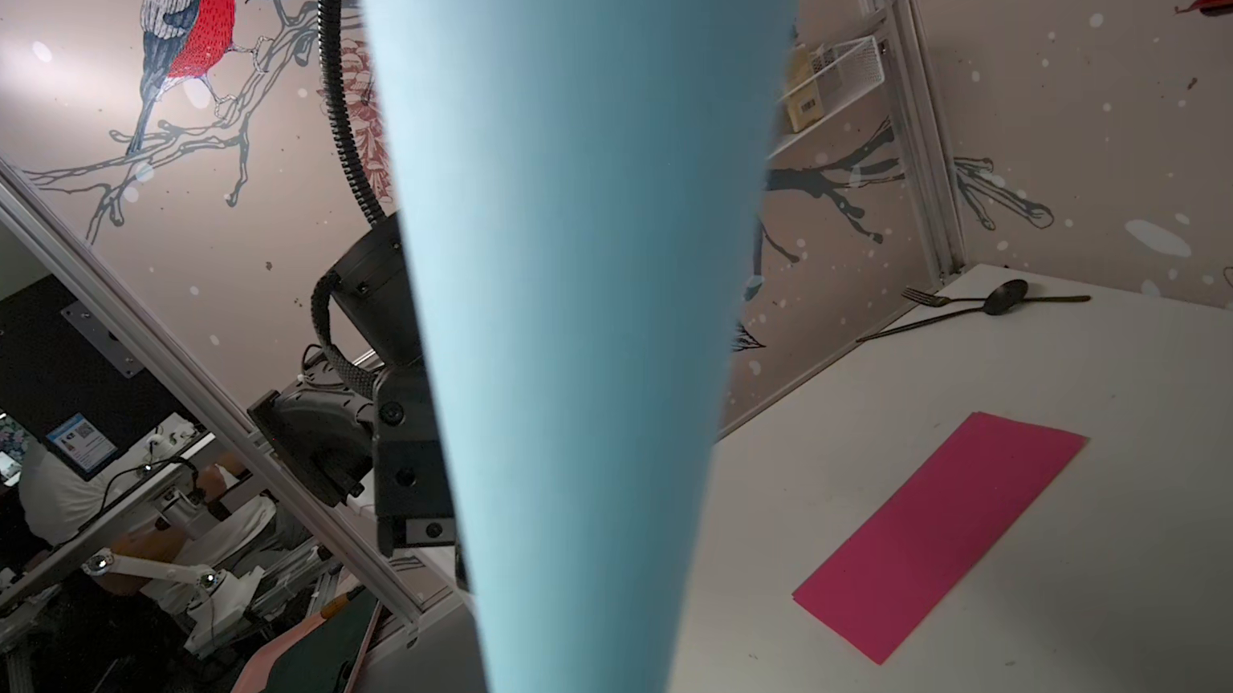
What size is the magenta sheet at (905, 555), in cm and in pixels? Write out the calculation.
True size ≈ 29.6 cm
Opposite edges: (835, 631), (1028, 423)
Size in the image = √((1028 − 835)² + (631 − 423)²) = 284 px
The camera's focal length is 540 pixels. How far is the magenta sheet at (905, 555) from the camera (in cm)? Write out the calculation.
Depth = focal length × true size ÷ size in the image = 540 × 29.6 ÷ 284 = 56.3 cm
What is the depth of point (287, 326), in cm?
71.5
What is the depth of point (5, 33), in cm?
56.0
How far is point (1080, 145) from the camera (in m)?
0.637
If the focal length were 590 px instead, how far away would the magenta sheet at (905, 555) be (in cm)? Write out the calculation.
Depth = focal length × true size ÷ size in the image = 590 × 29.6 ÷ 284 = 61.5 cm
